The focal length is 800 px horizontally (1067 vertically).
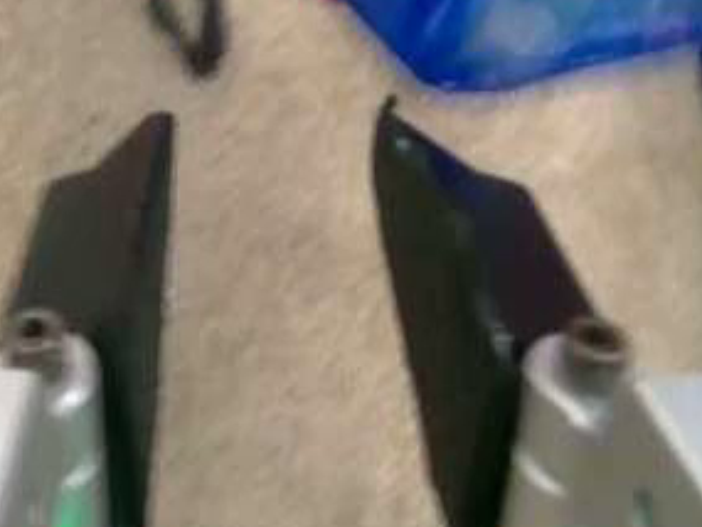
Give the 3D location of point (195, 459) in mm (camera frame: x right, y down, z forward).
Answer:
(-67, 62, 341)

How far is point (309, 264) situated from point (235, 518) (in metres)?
0.112

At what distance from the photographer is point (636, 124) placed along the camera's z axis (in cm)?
69.2

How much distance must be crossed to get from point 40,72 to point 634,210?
1.523 ft

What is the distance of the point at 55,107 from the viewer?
0.345 metres

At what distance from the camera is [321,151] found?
0.449 meters

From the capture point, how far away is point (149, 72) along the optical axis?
0.385 m

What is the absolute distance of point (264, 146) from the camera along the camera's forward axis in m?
0.422

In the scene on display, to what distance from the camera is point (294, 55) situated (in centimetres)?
46.0

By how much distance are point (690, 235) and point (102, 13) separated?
50.3cm

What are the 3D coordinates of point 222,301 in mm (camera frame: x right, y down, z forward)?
(-61, 13, 375)

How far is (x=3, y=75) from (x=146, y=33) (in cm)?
8.1

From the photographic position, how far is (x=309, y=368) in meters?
0.398

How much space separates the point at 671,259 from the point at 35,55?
19.61 inches

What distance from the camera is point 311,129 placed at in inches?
17.73

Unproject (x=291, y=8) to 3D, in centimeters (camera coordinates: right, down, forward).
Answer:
(-3.5, -11.4, 47.3)

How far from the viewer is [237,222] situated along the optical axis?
39.5cm
